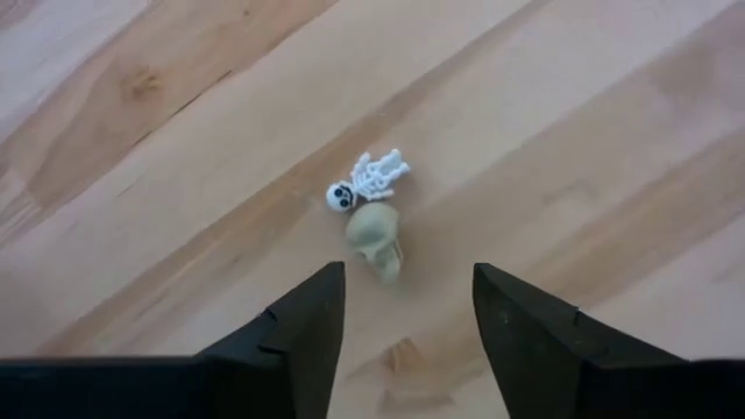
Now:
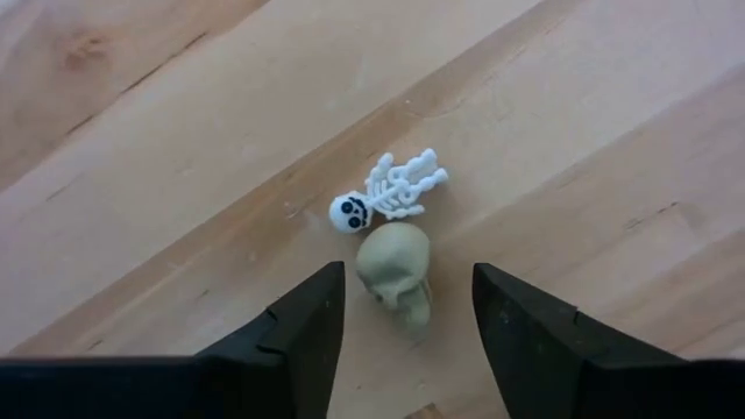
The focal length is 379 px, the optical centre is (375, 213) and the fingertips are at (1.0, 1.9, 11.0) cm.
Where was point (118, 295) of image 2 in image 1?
[170, 265]
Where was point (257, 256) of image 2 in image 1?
[275, 231]
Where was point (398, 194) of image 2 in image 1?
[375, 182]
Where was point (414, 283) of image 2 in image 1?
[388, 243]
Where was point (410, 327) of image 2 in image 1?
[385, 276]
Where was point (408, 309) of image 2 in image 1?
[383, 262]
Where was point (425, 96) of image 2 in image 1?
[394, 109]
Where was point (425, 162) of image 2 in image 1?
[392, 159]
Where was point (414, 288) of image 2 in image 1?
[388, 247]
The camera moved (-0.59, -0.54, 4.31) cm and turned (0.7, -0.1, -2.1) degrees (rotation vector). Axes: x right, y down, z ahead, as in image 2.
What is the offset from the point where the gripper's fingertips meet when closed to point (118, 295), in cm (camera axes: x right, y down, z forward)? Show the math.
Same point in image 1: (170, 265)
Lens distortion: small
Without the rotation = (170, 265) rotated by (-0.7, 0.1, 2.1) degrees = (169, 262)
Shift in x = 169 - 118 = 51 px
Pixels from centre = 169 - 375 = -206 px
Depth = (focal length · move right - pixels from centre · move ahead) / shift = (379 · (-0.59) - (-206) · 4.31) / 51 = (-223.61 - (-887.86)) / 51 = 664.25 / 51 = 13.0 cm
Right of the camera ≈ -9.0 cm
Down from the camera ≈ 2.9 cm
Offset = (right, down, depth) - fingertips = (-9.0, 2.9, 13.0) - (1.0, 1.9, 11.0) = (-10.0, 1.0, 2.0) cm
Is that point where the fingertips would close? no
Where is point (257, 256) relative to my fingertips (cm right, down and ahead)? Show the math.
Same point in image 1: (275, 231)
Lens distortion: small
Without the rotation = (275, 231) rotated by (-0.7, 0.1, 2.1) degrees = (275, 232)
Shift in y = 232 - 256 = -24 px
Pixels from centre = 232 - 213 = 19 px
Depth = (focal length · move down - pixels from centre · move ahead) / shift = (379 · (-0.54) - 19 · 4.31) / (-24) = (-204.66 - 81.89) / (-24) = -286.55 / (-24) = 11.9 cm
Right of the camera = (x - centre x) · depth / focal length = (257 - 375) · 11.9 / 379 = -3.7 cm
Down from the camera = (y - centre y) · depth / focal length = (256 - 213) · 11.9 / 379 = 1.4 cm
Offset = (right, down, depth) - fingertips = (-3.7, 1.4, 11.9) - (1.0, 1.9, 11.0) = (-4.7, -0.5, 0.9) cm
Is that point where the fingertips would close? maybe
